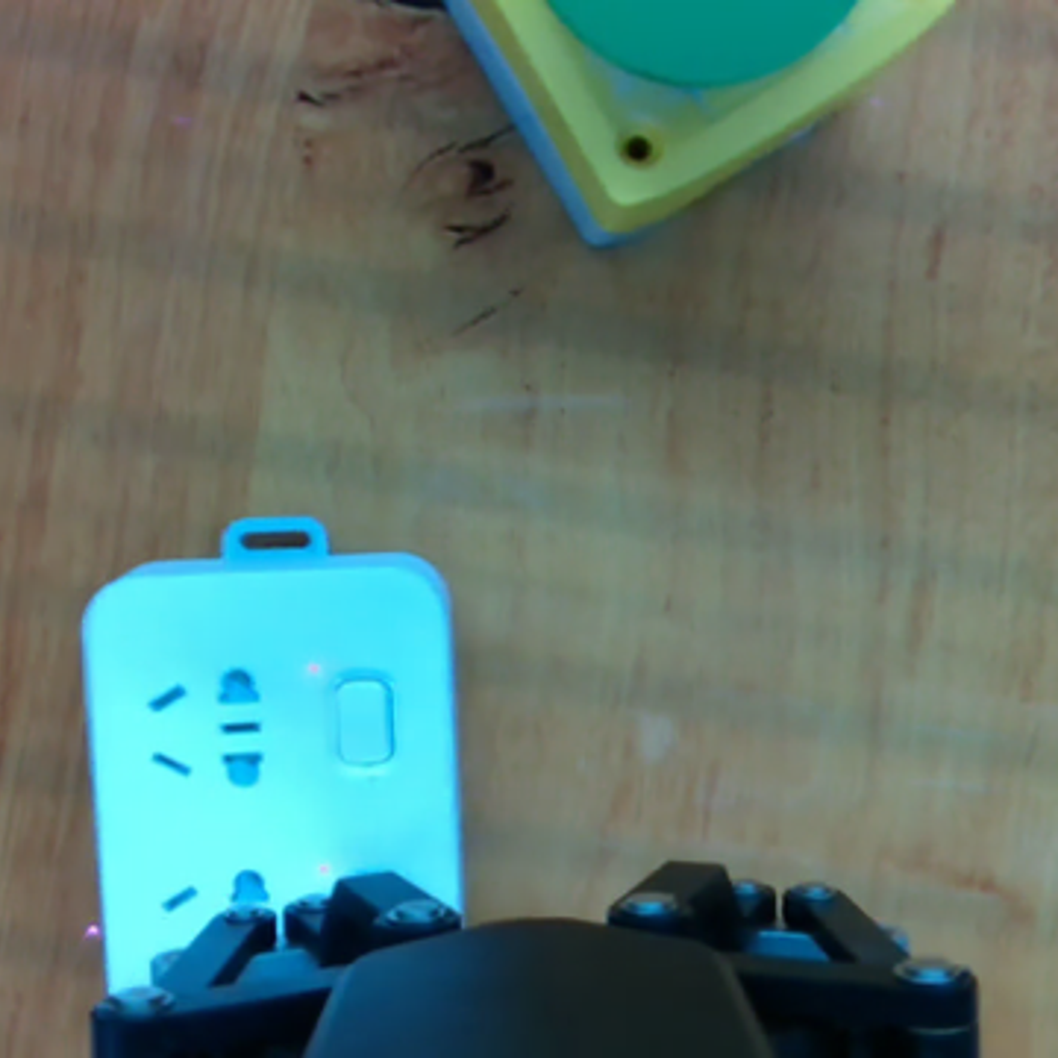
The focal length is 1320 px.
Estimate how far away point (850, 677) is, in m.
0.310
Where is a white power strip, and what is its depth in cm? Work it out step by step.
Position in the image: (268, 650)
Endpoints: (91, 761), (454, 735)
Size in the image = √((454 − 91)² + (761 − 735)²) = 364 px
Actual size ≈ 7.4 cm
Depth = focal length × actual size ÷ size in the image = 1320 × 7.4 ÷ 364 = 26.8 cm
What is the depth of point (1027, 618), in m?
0.311
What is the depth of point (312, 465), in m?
0.299
